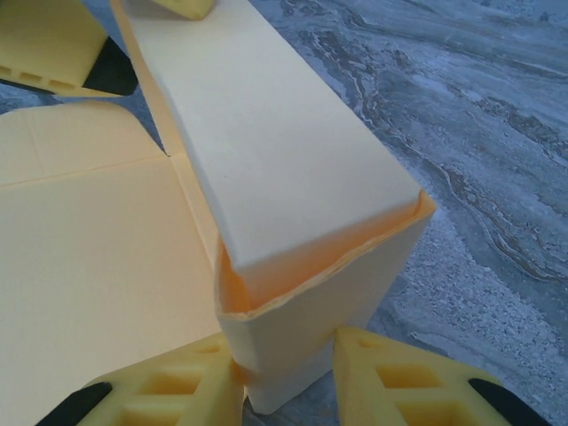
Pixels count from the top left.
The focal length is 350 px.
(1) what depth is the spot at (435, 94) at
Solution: Approx. 10.6 in
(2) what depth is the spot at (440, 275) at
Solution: Approx. 6.7 in
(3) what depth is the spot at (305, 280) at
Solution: Approx. 2.6 in
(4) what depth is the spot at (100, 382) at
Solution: Approx. 2.6 in
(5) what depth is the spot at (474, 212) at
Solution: Approx. 7.7 in
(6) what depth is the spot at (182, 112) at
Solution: Approx. 3.2 in
